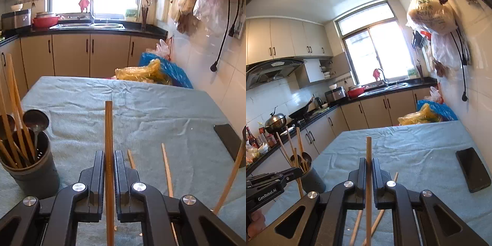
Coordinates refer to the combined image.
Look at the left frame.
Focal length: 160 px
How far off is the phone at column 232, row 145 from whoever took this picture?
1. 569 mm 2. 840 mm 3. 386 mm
3
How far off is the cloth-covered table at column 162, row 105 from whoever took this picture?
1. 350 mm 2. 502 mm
2
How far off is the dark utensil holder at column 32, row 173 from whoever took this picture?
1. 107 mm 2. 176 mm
2
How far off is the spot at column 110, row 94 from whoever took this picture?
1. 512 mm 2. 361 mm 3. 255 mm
1
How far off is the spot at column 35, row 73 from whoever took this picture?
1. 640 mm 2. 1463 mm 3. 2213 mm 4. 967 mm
2
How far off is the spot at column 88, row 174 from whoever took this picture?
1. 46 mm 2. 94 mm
2
